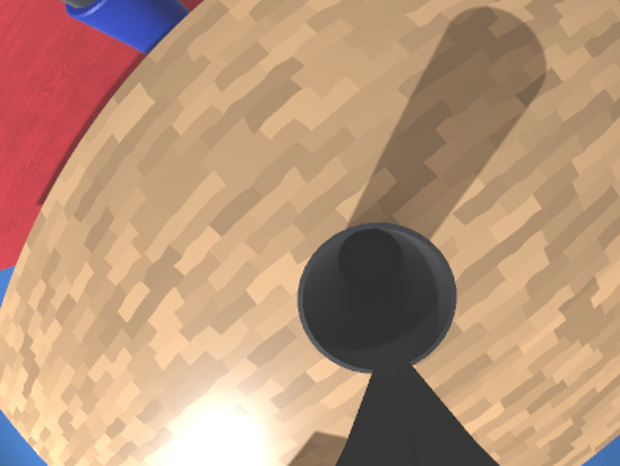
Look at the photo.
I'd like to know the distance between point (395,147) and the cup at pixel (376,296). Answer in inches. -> Just about 4.9 inches.
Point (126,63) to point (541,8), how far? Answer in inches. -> roughly 24.9 inches
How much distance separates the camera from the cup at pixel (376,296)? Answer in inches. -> I'd estimate 11.0 inches.
